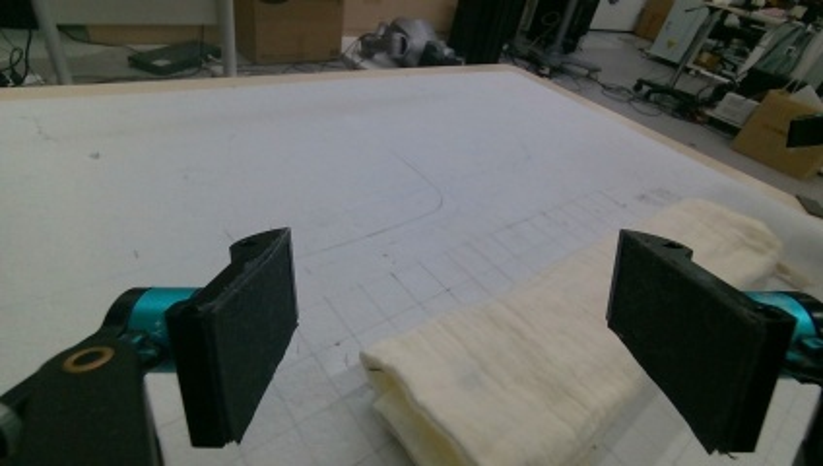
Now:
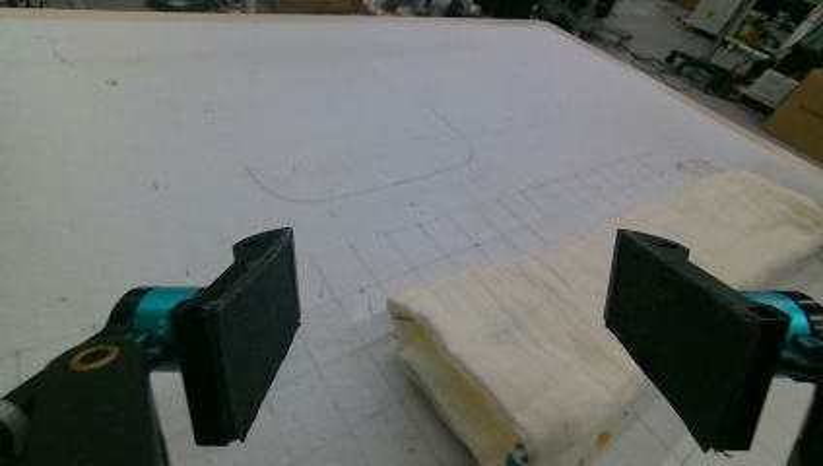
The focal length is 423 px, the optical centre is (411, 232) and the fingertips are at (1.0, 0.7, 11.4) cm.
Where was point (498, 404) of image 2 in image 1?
[462, 450]
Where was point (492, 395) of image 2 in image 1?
[456, 441]
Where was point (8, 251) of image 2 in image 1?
out of view
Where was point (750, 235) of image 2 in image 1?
[708, 262]
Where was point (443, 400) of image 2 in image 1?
[415, 449]
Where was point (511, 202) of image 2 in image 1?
[480, 245]
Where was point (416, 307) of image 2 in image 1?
[385, 359]
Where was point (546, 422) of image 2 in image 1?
[508, 463]
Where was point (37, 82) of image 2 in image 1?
[22, 161]
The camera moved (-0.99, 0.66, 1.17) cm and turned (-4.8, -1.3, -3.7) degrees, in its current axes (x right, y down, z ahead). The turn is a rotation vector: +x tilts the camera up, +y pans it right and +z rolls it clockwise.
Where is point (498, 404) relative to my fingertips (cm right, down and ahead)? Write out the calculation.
Same point in image 1: (462, 450)
Lens distortion: small
Corrected for the turn = (462, 450) rotated by (4.8, 1.3, 3.7) degrees = (457, 410)
Parallax in x = 457 - 498 = -41 px
Pixels from centre = 457 - 411 = 46 px
Depth = (focal length * move right - pixels from centre * move ahead) / parallax = (423 * (-0.99) - 46 * 1.17) / (-41) = (-418.77 - 53.82) / (-41) = -472.59 / (-41) = 11.5 cm
Right of the camera = (x - centre x) * depth / focal length = (498 - 411) * 11.5 / 423 = 2.4 cm
Down from the camera = (y - centre y) * depth / focal length = (404 - 232) * 11.5 / 423 = 4.7 cm
Offset = (right, down, depth) - fingertips = (2.4, 4.7, 11.5) - (1.0, 0.7, 11.4) = (1.4, 4.0, 0.1) cm
Between the fingers? no
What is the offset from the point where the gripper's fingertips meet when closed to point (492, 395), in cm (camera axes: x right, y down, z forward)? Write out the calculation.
Same point in image 1: (456, 441)
Lens distortion: small
Corrected for the turn = (456, 441) rotated by (4.8, 1.3, 3.7) degrees = (452, 402)
Parallax in x = 452 - 492 = -40 px
Pixels from centre = 452 - 411 = 41 px
Depth = (focal length * move right - pixels from centre * move ahead) / parallax = (423 * (-0.99) - 41 * 1.17) / (-40) = (-418.77 - 47.97) / (-40) = -466.74 / (-40) = 11.7 cm
Right of the camera = (x - centre x) * depth / focal length = (492 - 411) * 11.7 / 423 = 2.2 cm
Down from the camera = (y - centre y) * depth / focal length = (395 - 232) * 11.7 / 423 = 4.5 cm
Offset = (right, down, depth) - fingertips = (2.2, 4.5, 11.7) - (1.0, 0.7, 11.4) = (1.2, 3.8, 0.3) cm
Between the fingers? no
